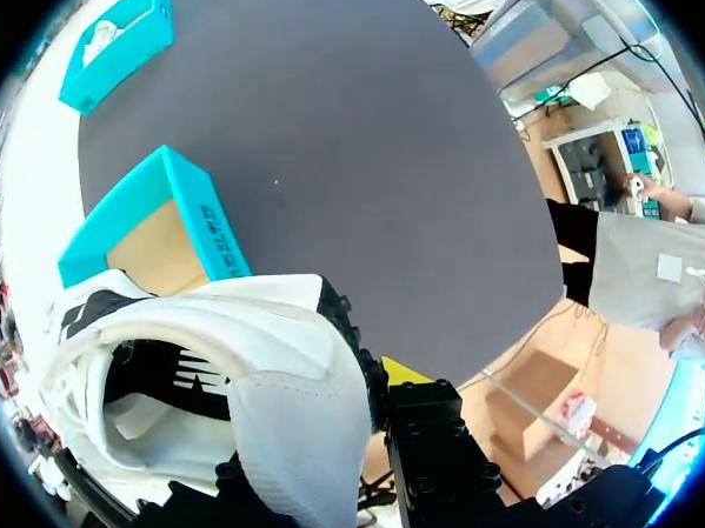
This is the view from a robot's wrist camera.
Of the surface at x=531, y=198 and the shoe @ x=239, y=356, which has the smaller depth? shoe @ x=239, y=356
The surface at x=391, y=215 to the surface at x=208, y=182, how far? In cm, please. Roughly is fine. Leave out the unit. 30
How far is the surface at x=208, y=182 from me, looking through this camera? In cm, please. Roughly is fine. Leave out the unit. 33
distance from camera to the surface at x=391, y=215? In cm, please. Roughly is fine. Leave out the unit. 40
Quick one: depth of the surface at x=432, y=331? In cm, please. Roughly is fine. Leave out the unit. 43
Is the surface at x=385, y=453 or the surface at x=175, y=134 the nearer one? surface at x=175, y=134
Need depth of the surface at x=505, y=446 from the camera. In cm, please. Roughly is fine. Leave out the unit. 134
